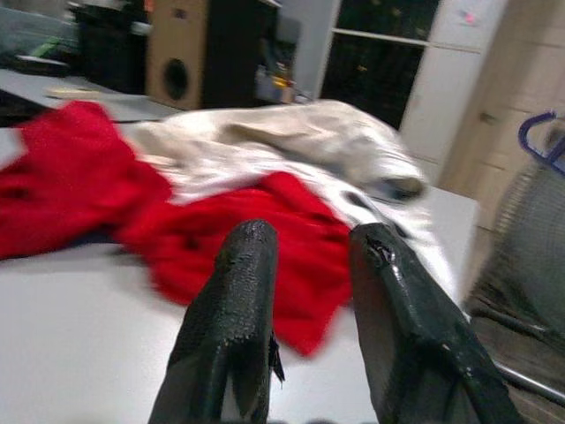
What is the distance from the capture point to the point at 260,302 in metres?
0.06

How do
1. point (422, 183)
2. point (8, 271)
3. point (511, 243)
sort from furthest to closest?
point (511, 243)
point (422, 183)
point (8, 271)

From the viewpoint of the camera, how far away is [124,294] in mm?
274

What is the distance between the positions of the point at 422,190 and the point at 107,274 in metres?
0.33

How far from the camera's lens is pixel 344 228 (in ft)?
1.03

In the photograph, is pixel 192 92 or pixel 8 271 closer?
pixel 8 271

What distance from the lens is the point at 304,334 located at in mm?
259

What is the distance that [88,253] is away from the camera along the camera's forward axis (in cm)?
31.2

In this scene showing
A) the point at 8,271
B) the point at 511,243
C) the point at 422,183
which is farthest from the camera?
the point at 511,243

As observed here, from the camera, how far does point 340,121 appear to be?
46.1 centimetres

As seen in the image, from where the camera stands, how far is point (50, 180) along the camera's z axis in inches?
12.33

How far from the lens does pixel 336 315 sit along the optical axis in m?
0.29

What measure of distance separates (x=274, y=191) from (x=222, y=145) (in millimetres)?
161

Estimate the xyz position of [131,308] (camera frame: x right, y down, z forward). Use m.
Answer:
(-0.113, 0.071, 0.262)

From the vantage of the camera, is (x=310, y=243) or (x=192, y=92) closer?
(x=310, y=243)

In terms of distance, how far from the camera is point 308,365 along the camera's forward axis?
0.804 ft

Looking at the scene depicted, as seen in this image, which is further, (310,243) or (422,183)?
(422,183)

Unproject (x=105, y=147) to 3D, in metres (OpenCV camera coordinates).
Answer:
(-0.173, -0.061, 0.344)

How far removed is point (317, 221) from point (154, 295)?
145 millimetres

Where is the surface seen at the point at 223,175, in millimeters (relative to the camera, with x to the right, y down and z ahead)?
(-65, -38, 376)

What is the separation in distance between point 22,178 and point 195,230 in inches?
6.28

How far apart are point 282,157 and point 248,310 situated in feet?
1.37

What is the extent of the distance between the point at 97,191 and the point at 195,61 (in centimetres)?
74.2
